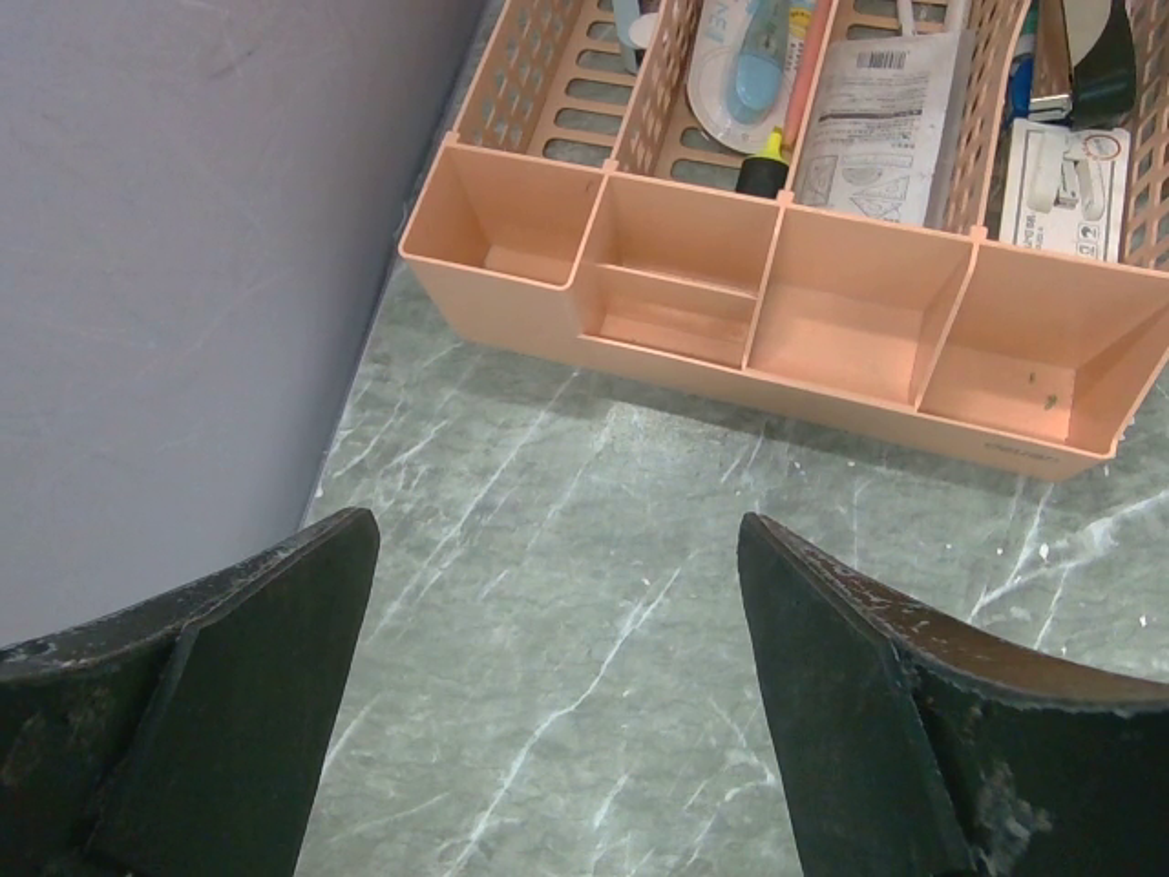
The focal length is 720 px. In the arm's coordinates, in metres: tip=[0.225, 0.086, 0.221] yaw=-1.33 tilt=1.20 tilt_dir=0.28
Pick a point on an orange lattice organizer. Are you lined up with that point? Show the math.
Orange lattice organizer: at (850, 318)
Going straight down, the gripper lands at: (634, 620)
Offset right in the picture ≈ 0.110 m
Offset up in the picture ≈ 0.142 m
Picture right, in the arm's axes = (cos(yaw), sin(yaw)) = (cos(-1.33), sin(-1.33)) = (0.238, -0.971)
Picture up, in the arm's axes = (-sin(yaw), cos(yaw)) = (0.971, 0.238)
Move = offset right × picture right + offset up × picture up = 0.110 × (0.238, -0.971) + 0.142 × (0.971, 0.238) = (0.164, -0.073) m
New position = tip + move = (0.225, 0.086) + (0.164, -0.073) = (0.389, 0.013) m
Distance to move = √(0.164² + (-0.073)²) = 0.180 m
Lined up (within 0.02 m)? 0.180 ≥ 0.02, so no
